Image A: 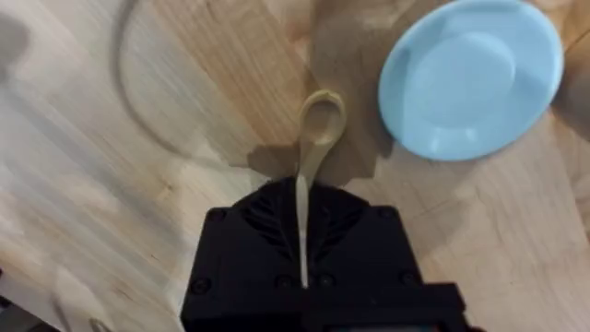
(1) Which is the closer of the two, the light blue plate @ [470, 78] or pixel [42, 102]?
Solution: light blue plate @ [470, 78]
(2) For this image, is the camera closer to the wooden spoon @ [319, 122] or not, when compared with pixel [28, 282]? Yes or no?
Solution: yes
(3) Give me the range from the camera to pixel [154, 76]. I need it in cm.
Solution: 17.7
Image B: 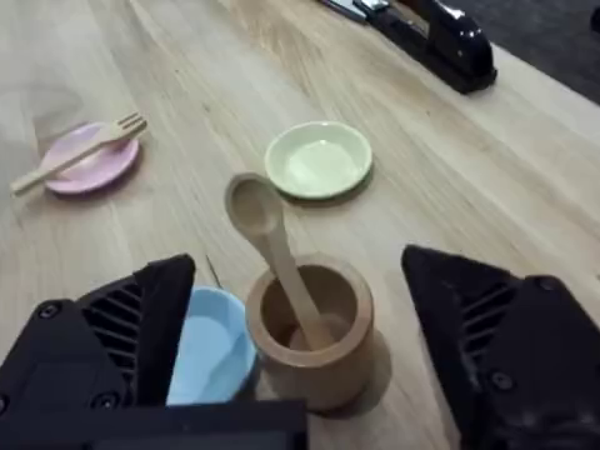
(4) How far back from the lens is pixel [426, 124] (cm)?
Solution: 36.0
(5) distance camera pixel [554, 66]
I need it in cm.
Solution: 173.7
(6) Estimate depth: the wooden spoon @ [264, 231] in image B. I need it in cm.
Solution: 20.6
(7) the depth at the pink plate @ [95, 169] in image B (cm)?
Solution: 36.0
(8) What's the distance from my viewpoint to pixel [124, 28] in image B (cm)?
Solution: 51.3
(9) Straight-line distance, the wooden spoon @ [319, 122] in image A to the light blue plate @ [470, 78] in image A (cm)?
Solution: 7.7
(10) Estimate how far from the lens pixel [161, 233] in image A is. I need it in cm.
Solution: 24.6
